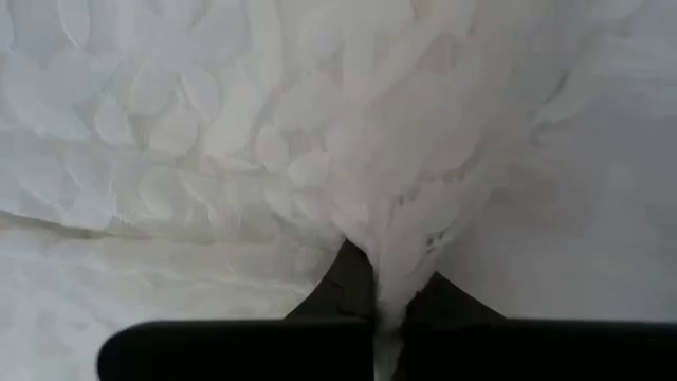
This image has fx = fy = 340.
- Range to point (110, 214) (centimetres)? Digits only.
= 11
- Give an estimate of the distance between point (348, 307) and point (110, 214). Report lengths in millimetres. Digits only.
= 94
